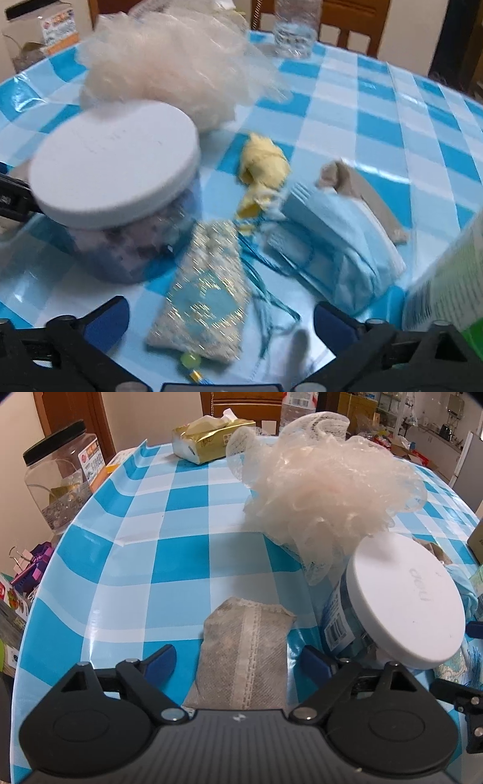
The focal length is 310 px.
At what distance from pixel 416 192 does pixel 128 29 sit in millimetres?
263

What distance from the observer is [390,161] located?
0.268 m

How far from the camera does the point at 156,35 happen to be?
170 mm

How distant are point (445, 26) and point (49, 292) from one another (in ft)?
13.248

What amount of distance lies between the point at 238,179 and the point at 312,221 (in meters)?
0.082

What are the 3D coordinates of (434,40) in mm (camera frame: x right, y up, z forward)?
(1223, 1020, 1451)

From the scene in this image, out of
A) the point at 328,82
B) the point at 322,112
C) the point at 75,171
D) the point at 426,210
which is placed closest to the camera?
the point at 75,171

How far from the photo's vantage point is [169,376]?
0.434 feet

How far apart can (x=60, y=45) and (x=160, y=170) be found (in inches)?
15.21

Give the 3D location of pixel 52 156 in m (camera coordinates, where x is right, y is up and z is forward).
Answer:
(-0.103, 0.024, 0.143)

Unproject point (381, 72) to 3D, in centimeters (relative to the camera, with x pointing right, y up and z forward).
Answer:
(22.9, 20.8, 43.5)

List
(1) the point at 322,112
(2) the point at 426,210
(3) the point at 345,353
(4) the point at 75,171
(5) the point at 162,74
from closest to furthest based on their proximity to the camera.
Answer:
(3) the point at 345,353 < (4) the point at 75,171 < (5) the point at 162,74 < (2) the point at 426,210 < (1) the point at 322,112

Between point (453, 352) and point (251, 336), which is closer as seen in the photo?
point (453, 352)

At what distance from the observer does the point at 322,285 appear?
0.552 feet

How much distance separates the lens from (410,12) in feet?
4.617

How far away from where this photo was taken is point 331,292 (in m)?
0.163

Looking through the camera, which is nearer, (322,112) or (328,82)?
(322,112)

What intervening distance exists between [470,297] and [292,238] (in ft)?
0.357

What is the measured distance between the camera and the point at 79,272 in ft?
0.558

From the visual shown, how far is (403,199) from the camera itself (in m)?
0.233

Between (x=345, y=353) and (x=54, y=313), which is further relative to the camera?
(x=54, y=313)

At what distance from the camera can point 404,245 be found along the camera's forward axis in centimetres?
20.0
